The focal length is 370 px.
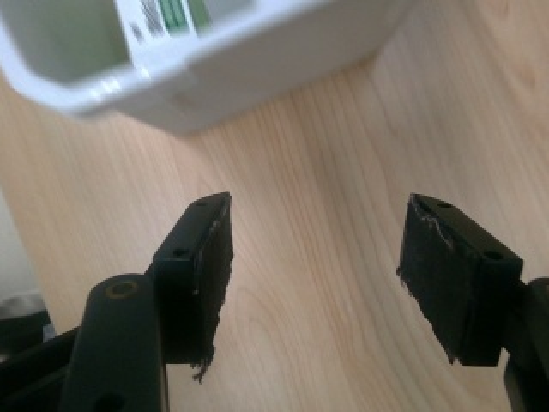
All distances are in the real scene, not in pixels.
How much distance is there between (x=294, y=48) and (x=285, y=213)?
0.357ft

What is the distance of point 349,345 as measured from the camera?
9.61 inches

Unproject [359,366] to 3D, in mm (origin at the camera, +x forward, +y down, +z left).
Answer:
(244, 106, -56)

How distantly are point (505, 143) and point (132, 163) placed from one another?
242 mm

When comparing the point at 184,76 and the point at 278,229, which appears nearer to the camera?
the point at 184,76

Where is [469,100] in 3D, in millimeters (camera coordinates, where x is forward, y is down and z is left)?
(237, -68, -126)

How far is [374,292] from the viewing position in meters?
0.24

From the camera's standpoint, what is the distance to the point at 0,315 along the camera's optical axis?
0.32 m

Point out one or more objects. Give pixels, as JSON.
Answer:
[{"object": "box", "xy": [167, 18]}]

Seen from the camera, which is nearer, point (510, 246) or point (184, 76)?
point (184, 76)

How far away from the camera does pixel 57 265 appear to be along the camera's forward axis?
0.809ft

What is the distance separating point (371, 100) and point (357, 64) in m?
0.03

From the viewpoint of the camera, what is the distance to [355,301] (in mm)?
243

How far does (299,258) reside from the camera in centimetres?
24.3

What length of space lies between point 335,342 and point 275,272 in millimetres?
61

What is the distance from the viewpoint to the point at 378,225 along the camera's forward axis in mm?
241

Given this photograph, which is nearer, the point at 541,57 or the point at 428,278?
the point at 428,278

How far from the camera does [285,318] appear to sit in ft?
0.80
